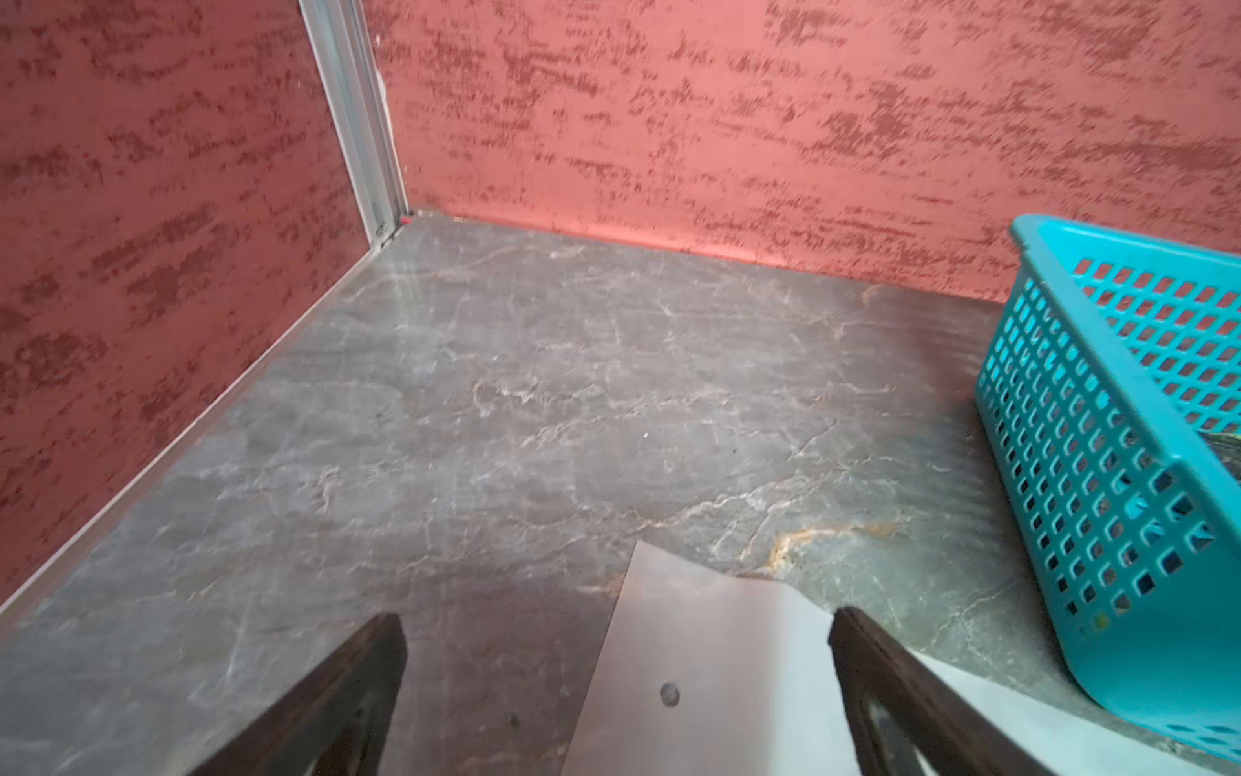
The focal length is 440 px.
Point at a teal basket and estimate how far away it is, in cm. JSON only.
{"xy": [1109, 376], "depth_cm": 16.3}
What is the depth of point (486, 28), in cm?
34.9
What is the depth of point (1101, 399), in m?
0.18
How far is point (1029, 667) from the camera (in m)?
0.19
